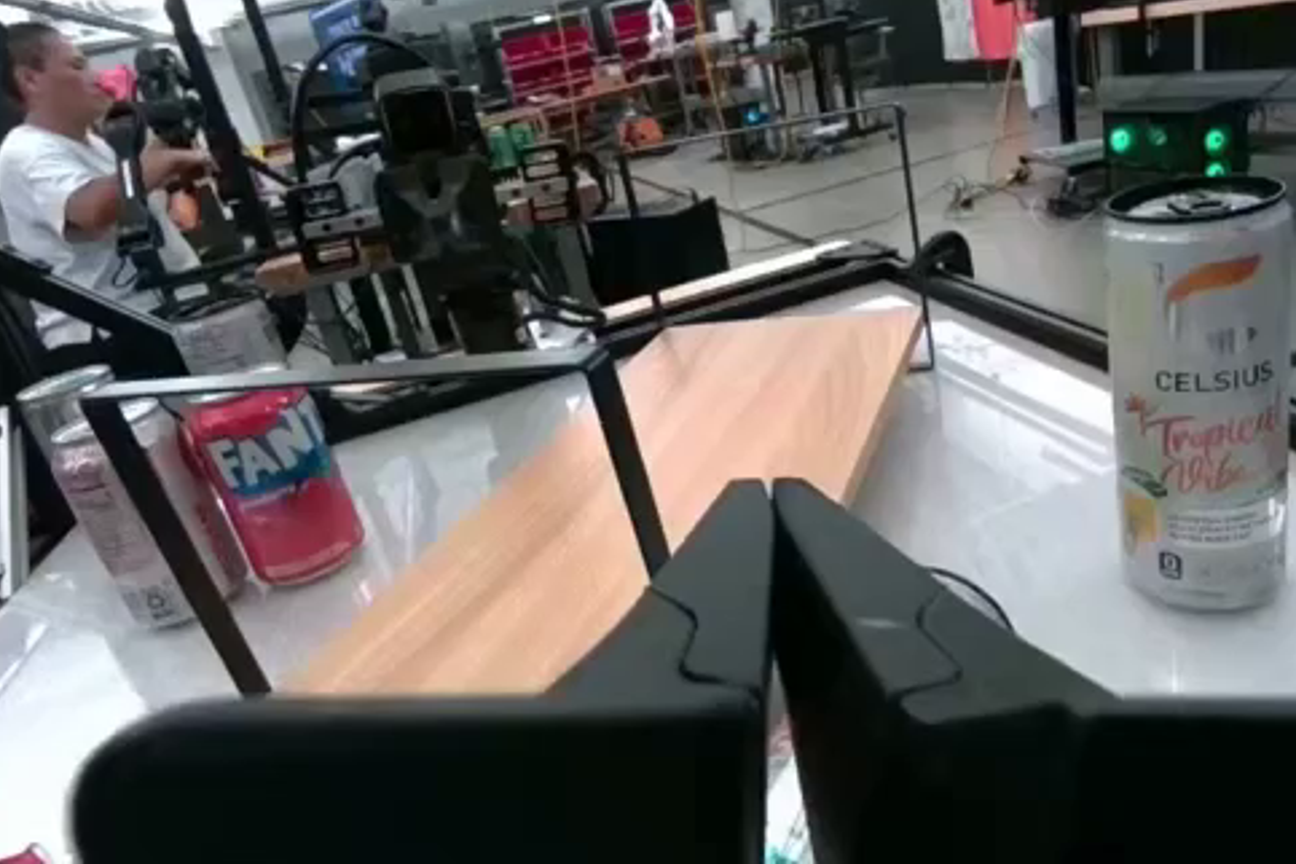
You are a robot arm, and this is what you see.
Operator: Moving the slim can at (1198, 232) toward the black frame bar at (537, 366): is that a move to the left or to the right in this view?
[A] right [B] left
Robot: B
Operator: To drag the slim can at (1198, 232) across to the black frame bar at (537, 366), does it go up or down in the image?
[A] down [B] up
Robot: A
